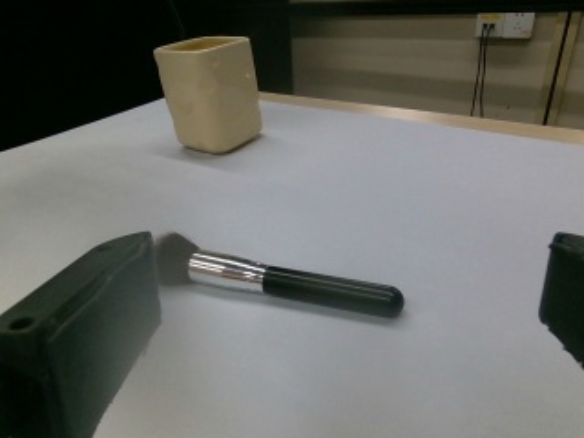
Out of the brush at (292, 281) and the cup at (208, 90), closest to the camera is the brush.
The point at (333, 360) lies at roughly 196 mm from the camera.
The distance from the camera to the point at (431, 93) comes out to 1478 mm.
The point at (380, 292) sits 211 mm from the camera.
Looking at the point at (223, 106) and the point at (457, 41), the camera sits closer to the point at (223, 106).
